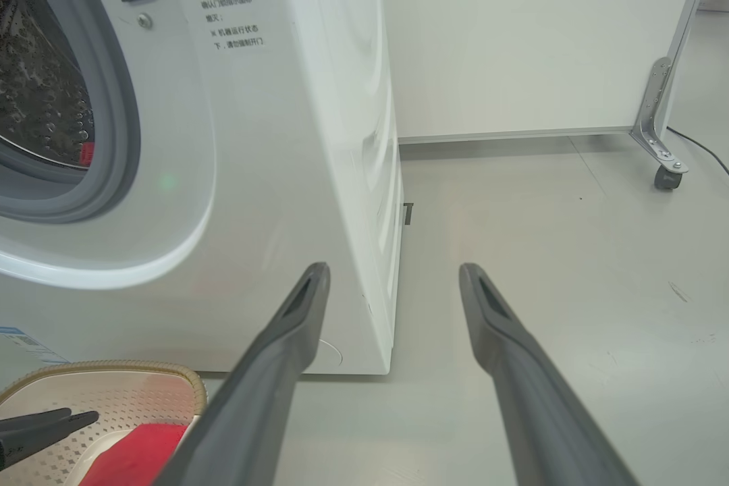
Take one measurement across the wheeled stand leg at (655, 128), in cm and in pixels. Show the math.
Real size: about 24.1 cm
Edges: (648, 80), (665, 189)
Size in the image = sqrt((665 - 648)^2 + (189 - 80)^2) = 110 px
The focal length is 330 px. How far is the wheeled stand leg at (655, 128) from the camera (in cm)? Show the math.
Distance = focal length * real size / size in the image = 330 * 24.1 / 110 = 72.3 cm
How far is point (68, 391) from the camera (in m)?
0.391
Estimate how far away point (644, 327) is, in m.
0.468
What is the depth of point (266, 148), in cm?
22.7
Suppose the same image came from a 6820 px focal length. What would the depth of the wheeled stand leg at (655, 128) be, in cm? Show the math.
Distance = focal length * real size / size in the image = 6820 * 24.1 / 110 = 1494.2 cm
